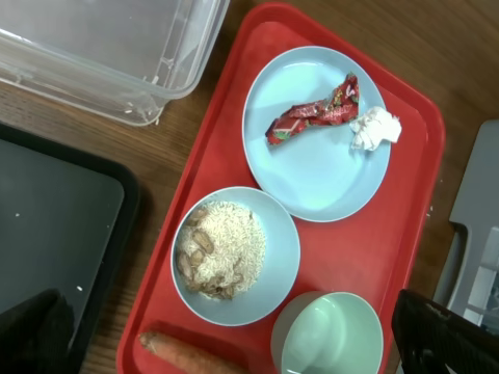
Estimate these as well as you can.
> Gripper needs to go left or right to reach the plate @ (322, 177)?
right
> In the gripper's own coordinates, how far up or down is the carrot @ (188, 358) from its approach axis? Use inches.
7.6 inches down
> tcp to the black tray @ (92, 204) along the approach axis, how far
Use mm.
182 millimeters
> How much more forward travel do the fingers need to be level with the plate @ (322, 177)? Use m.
0.269 meters
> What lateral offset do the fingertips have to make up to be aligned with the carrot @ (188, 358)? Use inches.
1.5 inches to the left
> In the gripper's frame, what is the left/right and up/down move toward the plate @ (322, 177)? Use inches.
3.9 inches to the right and 3.2 inches down
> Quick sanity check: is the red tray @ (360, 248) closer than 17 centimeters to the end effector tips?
no
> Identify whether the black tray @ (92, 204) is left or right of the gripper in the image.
left
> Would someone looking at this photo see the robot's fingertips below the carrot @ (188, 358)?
no
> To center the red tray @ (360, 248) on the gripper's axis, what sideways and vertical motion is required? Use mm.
150 millimeters to the right and 165 millimeters down
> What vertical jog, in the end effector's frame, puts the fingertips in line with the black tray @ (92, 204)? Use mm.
67 millimeters down
